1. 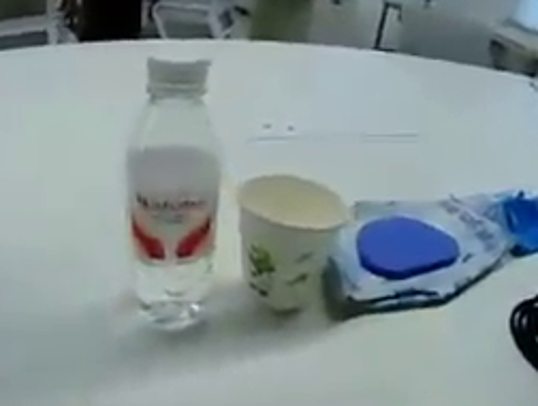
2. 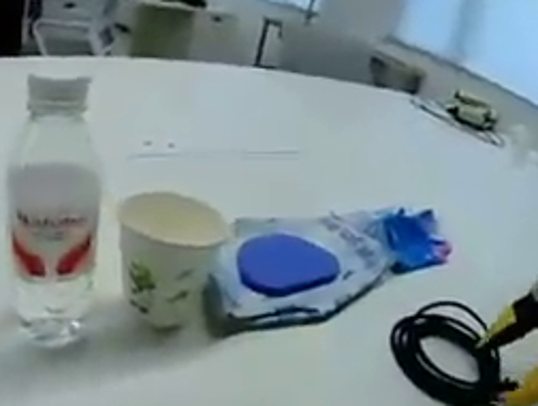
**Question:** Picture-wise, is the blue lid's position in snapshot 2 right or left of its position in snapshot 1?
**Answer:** left

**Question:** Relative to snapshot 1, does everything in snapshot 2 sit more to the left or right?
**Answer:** left

